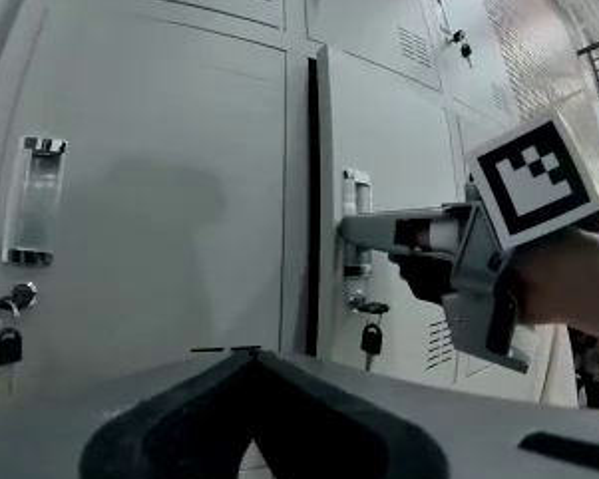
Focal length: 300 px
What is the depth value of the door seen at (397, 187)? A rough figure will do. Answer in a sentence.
Its depth is about 37 cm.
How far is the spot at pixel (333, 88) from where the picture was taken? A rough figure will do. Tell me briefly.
Estimated at 32 cm.
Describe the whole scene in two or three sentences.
A bank of pale grey lockers fills the view, with keys hanging from several of the locks. On the right, a hand-held gripper with a black-and-white square marker on it reaches to the handle of a locker door that is slightly ajar. The dark jaws of another gripper are visible along the bottom edge.
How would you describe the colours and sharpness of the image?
Muted, greyish colours and slightly blurry
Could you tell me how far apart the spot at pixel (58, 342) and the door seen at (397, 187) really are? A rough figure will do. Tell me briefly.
~39 cm
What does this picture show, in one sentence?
A gripper device with a square marker is at the handle of a partly open grey locker door.
